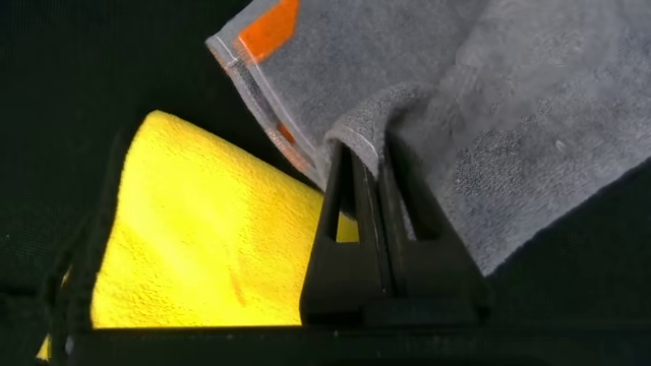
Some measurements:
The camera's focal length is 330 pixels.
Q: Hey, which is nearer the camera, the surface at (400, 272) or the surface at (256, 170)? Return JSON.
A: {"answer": "surface at (400, 272)"}
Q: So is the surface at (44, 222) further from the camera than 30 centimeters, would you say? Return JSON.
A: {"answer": false}
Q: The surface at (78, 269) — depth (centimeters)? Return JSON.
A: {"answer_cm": 15.6}
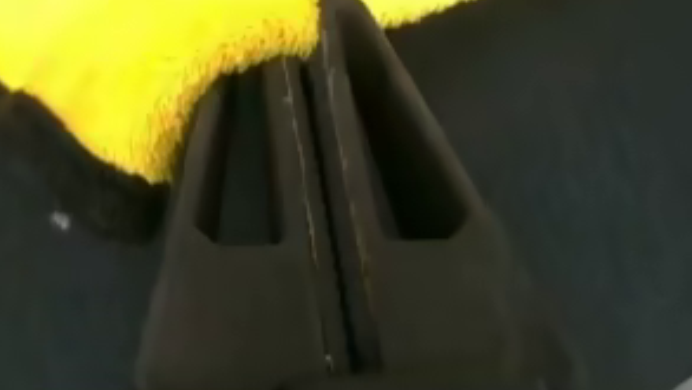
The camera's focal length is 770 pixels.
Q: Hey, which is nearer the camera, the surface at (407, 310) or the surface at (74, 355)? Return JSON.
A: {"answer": "surface at (407, 310)"}
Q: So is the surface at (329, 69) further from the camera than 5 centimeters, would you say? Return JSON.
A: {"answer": true}
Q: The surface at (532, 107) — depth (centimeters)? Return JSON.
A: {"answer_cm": 28.9}
